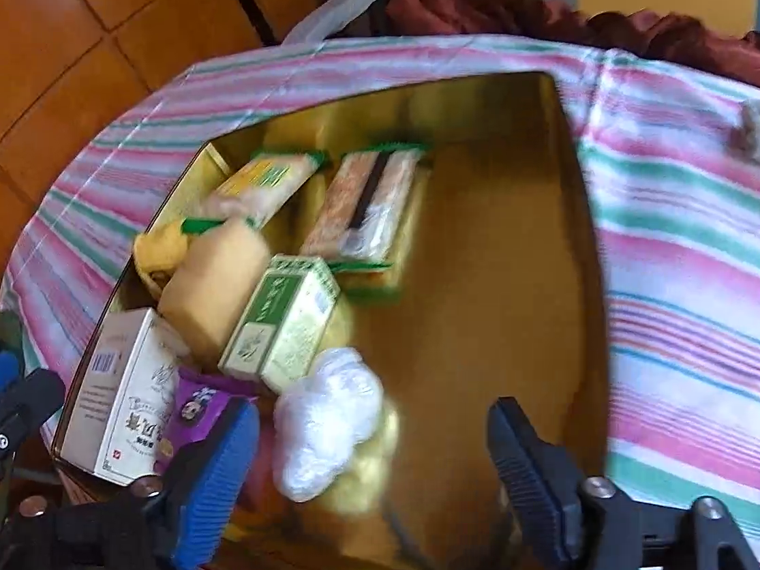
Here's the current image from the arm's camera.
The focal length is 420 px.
Q: Is the breadth of the green box smaller than 110mm? Write "unknown" for anything that's not in the picture.
A: yes
